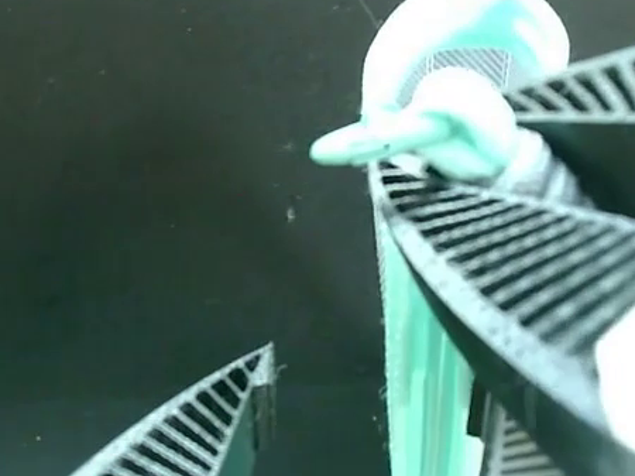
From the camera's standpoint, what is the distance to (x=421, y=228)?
0.251 feet

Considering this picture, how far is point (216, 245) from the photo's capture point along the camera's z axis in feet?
1.23

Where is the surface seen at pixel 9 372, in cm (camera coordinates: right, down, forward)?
(-16.9, 7.4, 35.1)

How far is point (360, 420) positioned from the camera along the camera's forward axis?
31.4 cm

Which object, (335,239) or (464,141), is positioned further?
(335,239)

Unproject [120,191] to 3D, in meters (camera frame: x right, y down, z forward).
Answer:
(-0.122, -0.028, 0.401)

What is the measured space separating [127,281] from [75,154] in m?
0.10

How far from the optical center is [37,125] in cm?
43.5

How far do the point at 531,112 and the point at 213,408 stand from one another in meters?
0.08

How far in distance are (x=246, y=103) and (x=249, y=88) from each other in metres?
0.01

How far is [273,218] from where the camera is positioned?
378 millimetres

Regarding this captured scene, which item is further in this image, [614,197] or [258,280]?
[258,280]

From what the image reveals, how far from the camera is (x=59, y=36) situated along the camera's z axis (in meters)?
0.47

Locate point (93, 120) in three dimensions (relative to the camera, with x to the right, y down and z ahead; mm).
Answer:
(-147, -77, 431)

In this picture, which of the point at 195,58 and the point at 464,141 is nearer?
the point at 464,141

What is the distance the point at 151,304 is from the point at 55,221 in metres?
0.09

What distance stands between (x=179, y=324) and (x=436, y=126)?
28.7 cm

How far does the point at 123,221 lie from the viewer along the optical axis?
39.0 centimetres

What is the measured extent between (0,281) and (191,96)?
165 mm

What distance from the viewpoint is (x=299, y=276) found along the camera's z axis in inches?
14.02

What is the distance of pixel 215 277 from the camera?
36.4 cm
